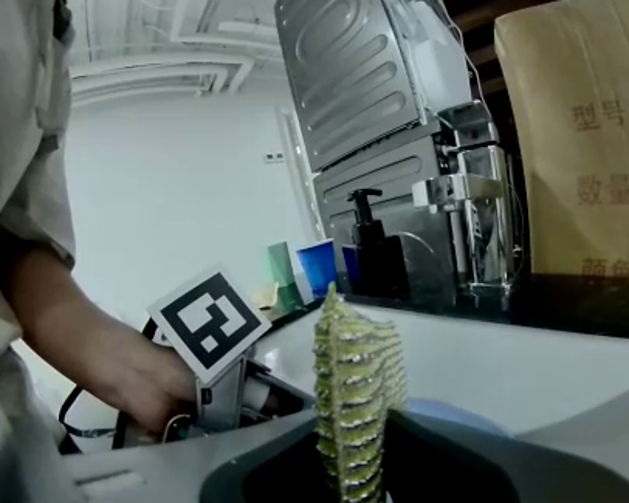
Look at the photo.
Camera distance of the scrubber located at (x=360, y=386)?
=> 6.8 cm
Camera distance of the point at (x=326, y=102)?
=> 73.6 cm
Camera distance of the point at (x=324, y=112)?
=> 75.4 cm
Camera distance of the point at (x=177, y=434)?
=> 13.3 cm
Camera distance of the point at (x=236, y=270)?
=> 216.8 cm
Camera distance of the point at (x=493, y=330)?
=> 16.1 cm
